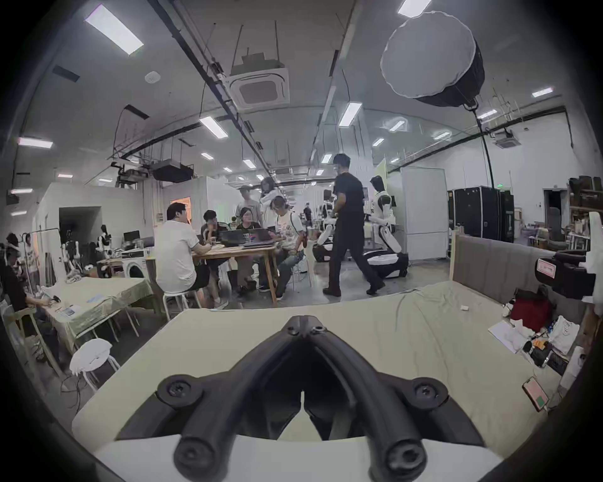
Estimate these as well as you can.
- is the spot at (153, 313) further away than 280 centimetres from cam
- No.
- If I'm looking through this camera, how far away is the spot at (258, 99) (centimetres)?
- About 244.8 centimetres.
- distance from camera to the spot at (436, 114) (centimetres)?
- About 455.4 centimetres.
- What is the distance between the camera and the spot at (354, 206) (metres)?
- About 1.930 metres.
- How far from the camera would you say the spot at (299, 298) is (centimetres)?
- About 217.0 centimetres.
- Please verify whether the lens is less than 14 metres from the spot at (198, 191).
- Yes.
